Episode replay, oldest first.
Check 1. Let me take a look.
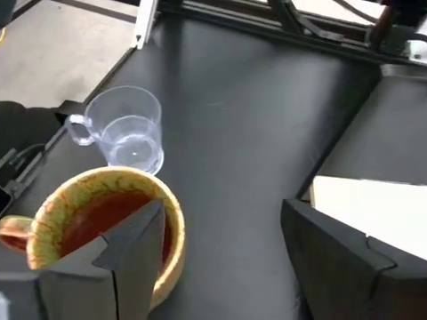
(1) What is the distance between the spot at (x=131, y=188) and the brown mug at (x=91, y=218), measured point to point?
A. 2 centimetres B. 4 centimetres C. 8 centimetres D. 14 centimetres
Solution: B.
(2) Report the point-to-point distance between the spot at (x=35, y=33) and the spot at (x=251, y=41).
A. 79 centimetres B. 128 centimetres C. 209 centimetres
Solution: C.
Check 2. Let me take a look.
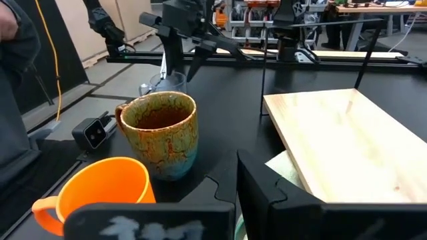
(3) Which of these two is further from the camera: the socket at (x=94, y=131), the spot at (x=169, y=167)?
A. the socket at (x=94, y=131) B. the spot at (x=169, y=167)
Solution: A.
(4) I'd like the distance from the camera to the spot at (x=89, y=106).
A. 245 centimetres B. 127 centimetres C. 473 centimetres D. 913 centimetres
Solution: A.
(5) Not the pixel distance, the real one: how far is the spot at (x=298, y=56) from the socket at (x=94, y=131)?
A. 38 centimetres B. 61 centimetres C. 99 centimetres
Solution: B.
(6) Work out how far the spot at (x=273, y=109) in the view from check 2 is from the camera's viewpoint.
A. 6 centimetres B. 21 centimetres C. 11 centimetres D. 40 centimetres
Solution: D.
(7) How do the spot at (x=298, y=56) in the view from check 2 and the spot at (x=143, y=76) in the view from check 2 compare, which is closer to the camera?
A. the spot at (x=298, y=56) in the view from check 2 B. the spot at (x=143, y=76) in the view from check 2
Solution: A.
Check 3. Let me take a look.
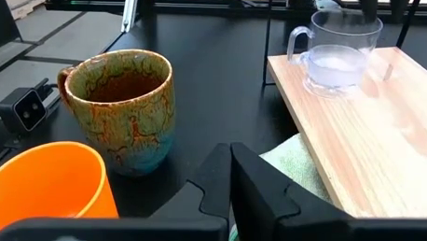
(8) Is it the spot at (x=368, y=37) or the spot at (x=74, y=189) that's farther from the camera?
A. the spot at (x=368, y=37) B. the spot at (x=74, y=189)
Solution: A.
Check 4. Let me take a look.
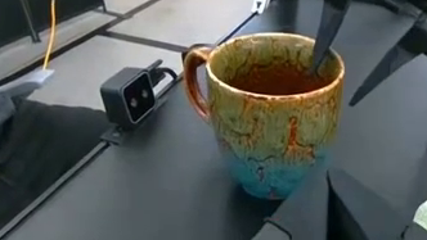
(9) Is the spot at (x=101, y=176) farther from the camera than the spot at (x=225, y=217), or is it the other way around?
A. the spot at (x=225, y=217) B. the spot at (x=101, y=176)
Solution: B.
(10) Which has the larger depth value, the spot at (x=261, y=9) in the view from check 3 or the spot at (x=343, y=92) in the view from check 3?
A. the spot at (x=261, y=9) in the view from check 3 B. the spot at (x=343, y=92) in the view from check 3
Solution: A.
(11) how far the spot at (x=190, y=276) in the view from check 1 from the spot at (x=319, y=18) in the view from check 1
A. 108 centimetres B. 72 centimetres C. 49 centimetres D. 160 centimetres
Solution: C.
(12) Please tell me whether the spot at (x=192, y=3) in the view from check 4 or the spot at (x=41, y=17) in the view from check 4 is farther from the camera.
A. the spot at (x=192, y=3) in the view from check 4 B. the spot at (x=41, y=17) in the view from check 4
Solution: A.
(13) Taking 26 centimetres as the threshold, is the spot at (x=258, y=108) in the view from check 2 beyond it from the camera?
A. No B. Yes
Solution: B.
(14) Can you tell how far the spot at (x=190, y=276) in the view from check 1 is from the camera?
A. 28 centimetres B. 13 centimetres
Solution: A.
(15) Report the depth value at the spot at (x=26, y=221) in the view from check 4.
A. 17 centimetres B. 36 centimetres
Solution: B.
